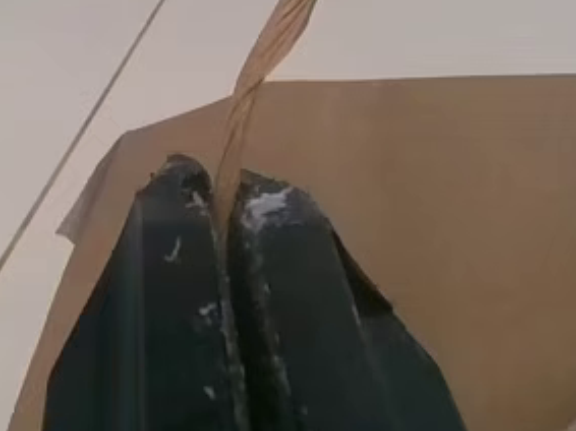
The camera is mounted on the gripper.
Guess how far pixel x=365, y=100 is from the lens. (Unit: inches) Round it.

6 inches

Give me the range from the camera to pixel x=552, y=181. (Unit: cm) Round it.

13 centimetres

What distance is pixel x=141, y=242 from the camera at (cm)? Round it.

7 centimetres

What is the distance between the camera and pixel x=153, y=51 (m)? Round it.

0.43 metres

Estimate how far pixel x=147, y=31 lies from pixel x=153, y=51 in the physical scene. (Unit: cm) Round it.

2 centimetres

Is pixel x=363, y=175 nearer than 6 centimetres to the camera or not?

No

